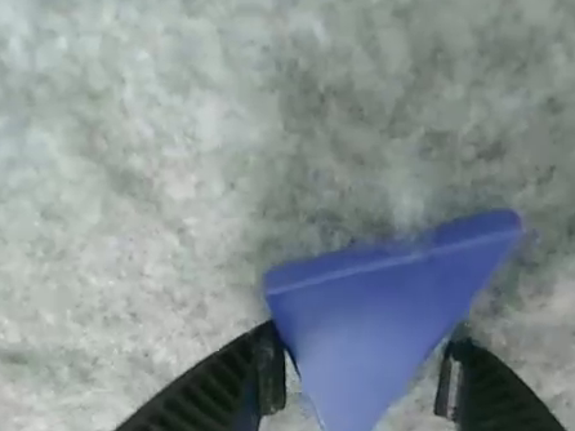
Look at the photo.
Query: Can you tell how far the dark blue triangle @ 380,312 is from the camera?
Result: The image puts the dark blue triangle @ 380,312 at a depth of 10.5 centimeters.
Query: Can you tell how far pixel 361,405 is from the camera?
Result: The image puts pixel 361,405 at a depth of 11.6 centimeters.
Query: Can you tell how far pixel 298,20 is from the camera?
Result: The image puts pixel 298,20 at a depth of 9.0 centimeters.
